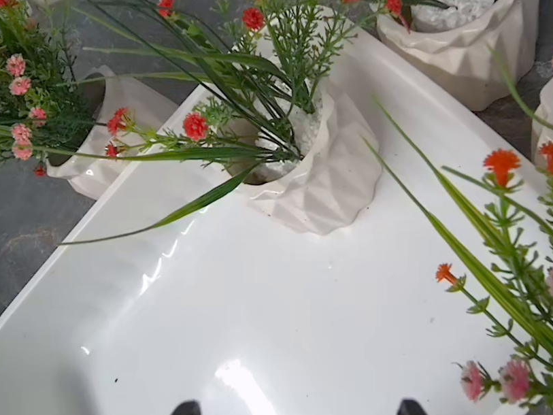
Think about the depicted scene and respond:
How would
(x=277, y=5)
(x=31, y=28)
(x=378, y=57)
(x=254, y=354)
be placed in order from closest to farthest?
(x=277, y=5) → (x=378, y=57) → (x=31, y=28) → (x=254, y=354)

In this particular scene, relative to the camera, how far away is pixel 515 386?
0.380 feet

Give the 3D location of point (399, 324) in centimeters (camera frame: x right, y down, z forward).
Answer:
(7.5, 6.5, 27.6)

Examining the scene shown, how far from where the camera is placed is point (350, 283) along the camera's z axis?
297 mm

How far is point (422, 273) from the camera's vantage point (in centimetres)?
27.7

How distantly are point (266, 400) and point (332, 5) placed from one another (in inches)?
9.00

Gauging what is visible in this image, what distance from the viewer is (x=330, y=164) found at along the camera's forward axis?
253 millimetres

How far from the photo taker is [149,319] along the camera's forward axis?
1.212 ft

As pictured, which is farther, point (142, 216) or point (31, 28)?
point (142, 216)

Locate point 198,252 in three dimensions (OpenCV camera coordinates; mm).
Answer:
(-59, 31, 363)

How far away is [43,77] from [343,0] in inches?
7.31

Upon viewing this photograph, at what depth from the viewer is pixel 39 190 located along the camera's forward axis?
49.4cm

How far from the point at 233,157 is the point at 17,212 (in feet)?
1.198

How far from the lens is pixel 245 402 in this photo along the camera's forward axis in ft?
1.026

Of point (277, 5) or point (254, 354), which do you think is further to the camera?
point (254, 354)

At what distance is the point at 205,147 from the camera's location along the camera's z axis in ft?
0.744

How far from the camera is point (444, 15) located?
241mm

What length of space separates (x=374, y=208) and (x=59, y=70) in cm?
21.3

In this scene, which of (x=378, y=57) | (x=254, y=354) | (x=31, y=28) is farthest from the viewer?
(x=254, y=354)

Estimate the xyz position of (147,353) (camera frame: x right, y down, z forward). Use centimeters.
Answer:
(-9.7, 10.3, 36.2)

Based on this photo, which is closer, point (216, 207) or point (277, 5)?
point (277, 5)

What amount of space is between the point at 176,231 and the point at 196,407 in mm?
279

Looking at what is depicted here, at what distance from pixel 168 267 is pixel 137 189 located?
7.2 cm
